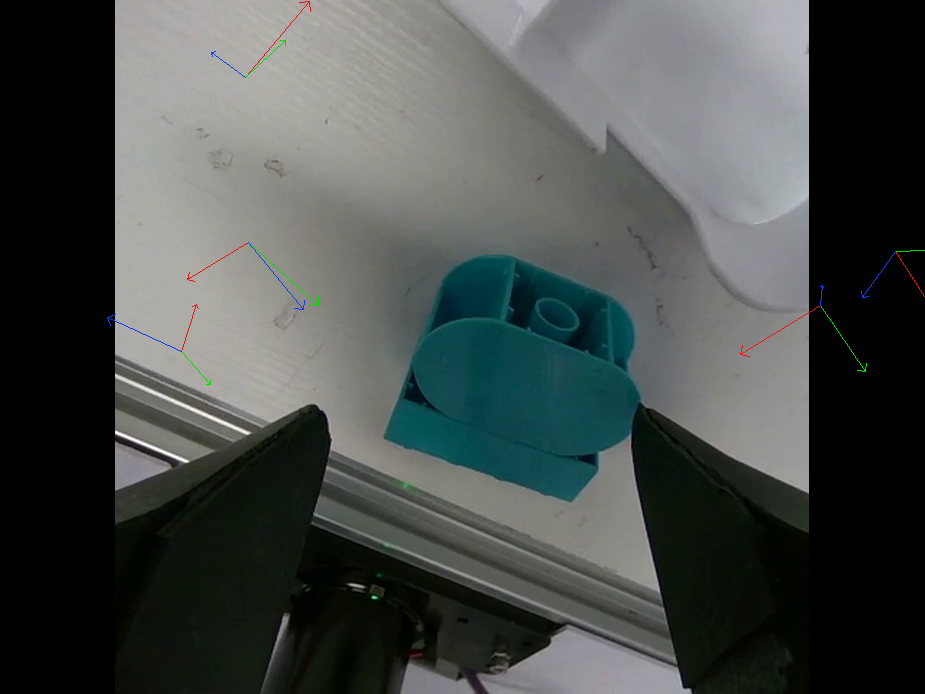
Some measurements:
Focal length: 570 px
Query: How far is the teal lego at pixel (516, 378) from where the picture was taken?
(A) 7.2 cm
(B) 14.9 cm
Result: (B) 14.9 cm
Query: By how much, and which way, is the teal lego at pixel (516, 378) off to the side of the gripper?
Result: 1.0 cm to the right
